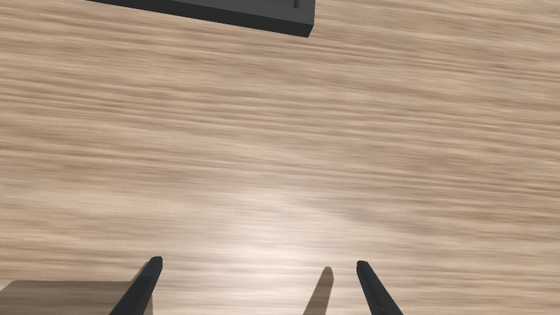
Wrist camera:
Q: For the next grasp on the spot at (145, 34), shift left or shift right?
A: left
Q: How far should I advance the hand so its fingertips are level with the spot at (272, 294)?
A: 1.2 centimeters
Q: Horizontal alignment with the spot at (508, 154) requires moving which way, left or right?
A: right
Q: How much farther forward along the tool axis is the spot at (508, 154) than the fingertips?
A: 6.2 centimeters
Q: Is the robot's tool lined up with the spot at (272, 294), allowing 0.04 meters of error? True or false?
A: true
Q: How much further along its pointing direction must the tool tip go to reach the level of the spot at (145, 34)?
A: 6.3 centimeters
